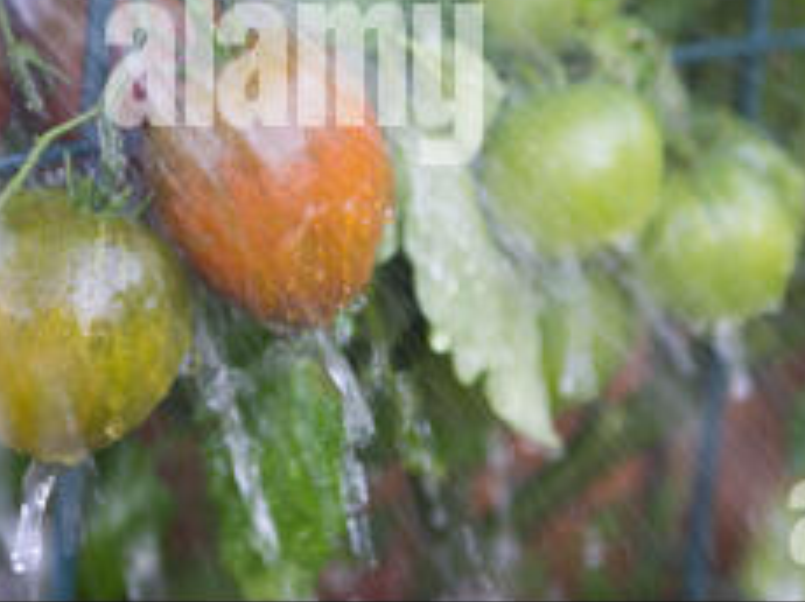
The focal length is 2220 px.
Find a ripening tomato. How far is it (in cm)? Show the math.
Position in the image: (278, 201)
Edges: (155, 194), (390, 208)
Span in the image = sqrt((390 - 155)^2 + (208 - 194)^2) = 235 px
True span ≈ 4.9 cm
Depth = focal length * true span / span in the image = 2220 * 4.9 / 235 = 46.3 cm
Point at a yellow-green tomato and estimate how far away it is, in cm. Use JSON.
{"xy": [61, 327], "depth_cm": 45.0}
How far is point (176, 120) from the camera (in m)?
0.46
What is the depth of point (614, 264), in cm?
56.9
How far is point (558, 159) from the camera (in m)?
0.52
